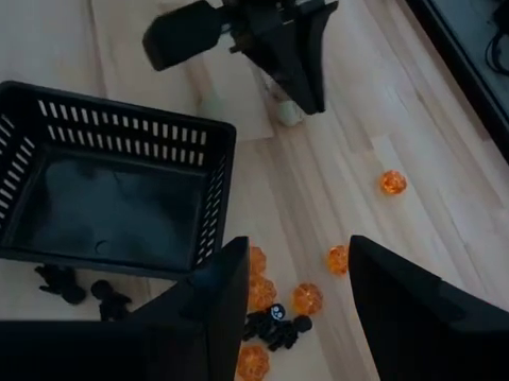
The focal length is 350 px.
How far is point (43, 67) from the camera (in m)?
0.291
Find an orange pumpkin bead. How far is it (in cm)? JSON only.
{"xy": [338, 255], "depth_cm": 27.5}
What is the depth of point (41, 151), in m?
0.255
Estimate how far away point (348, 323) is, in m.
0.260
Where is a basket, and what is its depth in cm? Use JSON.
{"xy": [87, 184], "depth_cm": 25.6}
